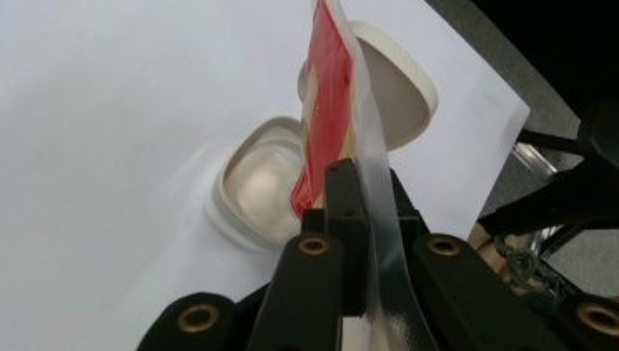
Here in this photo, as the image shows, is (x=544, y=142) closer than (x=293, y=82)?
No

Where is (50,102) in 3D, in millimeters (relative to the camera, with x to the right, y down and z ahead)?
(-198, -56, 279)

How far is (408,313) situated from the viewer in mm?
70

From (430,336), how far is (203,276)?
25.2cm

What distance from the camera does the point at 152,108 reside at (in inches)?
11.98

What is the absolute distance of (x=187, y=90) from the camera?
0.318 meters

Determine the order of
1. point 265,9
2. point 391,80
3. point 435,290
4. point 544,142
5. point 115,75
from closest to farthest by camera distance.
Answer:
1. point 435,290
2. point 391,80
3. point 115,75
4. point 265,9
5. point 544,142

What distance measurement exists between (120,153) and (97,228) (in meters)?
0.060

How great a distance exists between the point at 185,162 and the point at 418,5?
333 mm

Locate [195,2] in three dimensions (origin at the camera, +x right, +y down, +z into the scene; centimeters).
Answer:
(-10.5, -16.1, 33.9)

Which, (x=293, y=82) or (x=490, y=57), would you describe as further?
(x=490, y=57)

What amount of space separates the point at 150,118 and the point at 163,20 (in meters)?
0.094

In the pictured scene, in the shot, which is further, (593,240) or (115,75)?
(593,240)

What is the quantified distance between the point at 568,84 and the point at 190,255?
1319 mm

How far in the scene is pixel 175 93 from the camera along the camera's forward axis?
0.314m

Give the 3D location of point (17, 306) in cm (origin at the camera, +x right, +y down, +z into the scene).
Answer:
(-19.7, 8.9, 24.4)

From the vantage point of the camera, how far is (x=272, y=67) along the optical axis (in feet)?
1.151

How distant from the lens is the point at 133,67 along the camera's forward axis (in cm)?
30.7

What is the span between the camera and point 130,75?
0.304 metres

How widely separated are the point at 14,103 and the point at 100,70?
0.210 feet

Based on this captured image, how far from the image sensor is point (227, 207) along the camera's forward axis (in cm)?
21.1

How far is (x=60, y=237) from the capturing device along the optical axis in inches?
10.29

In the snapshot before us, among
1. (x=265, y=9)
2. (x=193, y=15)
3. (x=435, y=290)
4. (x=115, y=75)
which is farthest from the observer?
(x=265, y=9)
